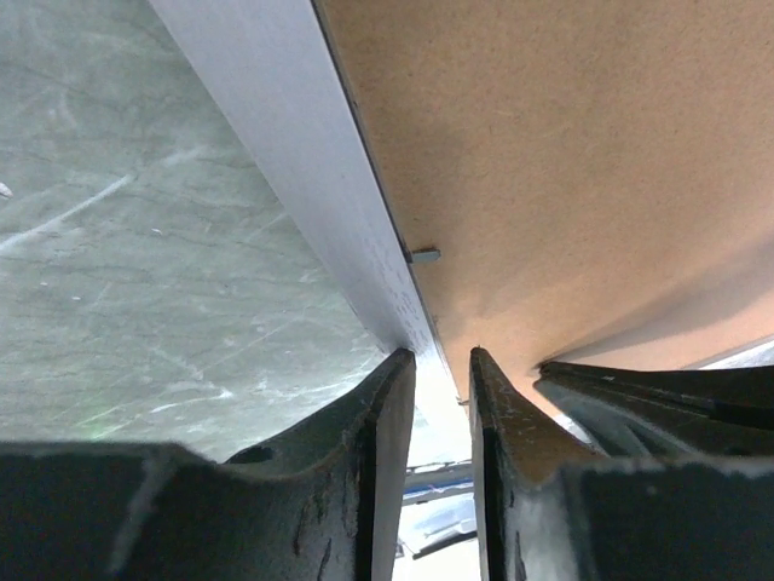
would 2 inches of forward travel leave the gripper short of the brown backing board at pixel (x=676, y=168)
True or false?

False

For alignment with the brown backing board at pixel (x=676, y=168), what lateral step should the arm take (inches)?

Right 2.2 inches

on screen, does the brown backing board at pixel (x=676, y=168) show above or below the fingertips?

Above

